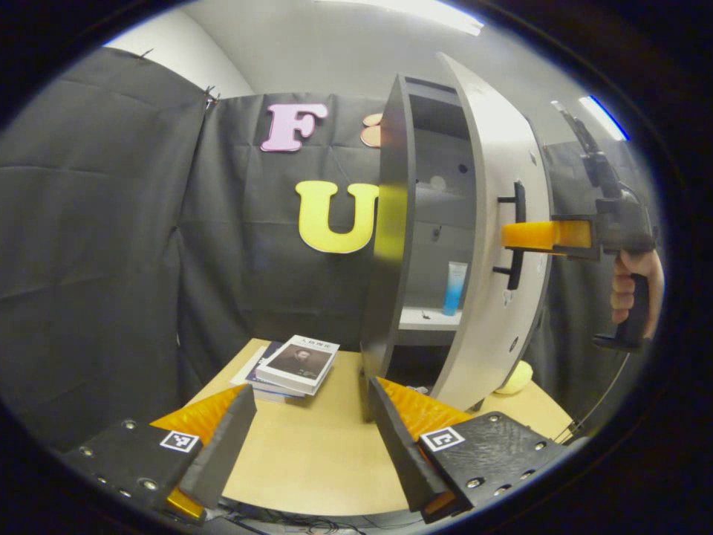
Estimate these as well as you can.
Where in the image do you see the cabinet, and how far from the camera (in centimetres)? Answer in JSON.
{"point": [394, 238], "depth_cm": 50}

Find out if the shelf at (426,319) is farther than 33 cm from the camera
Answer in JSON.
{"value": true}

